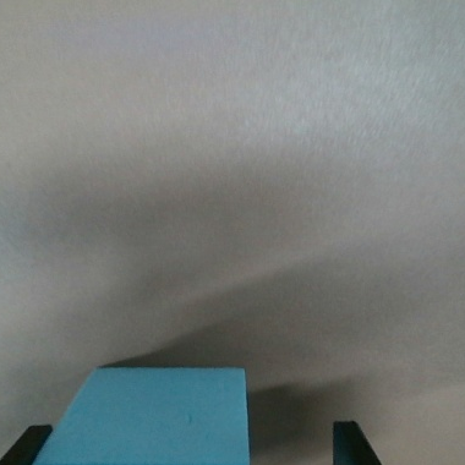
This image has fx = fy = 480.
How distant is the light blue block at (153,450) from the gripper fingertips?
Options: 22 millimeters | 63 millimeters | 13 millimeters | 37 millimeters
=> 37 millimeters
